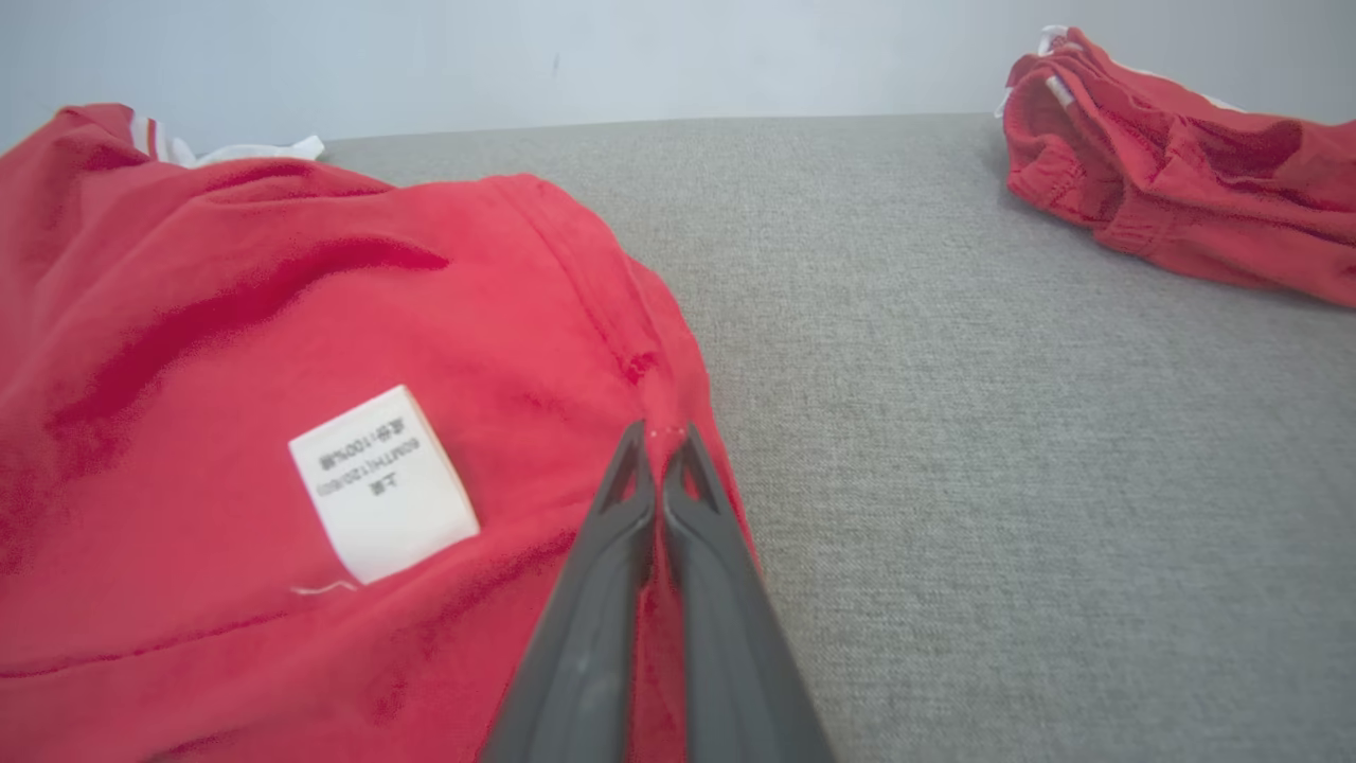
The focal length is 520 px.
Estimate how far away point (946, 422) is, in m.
0.149
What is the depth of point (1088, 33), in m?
0.415
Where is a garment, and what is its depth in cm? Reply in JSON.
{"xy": [1208, 187], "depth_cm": 16.6}
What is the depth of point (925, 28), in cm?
42.7
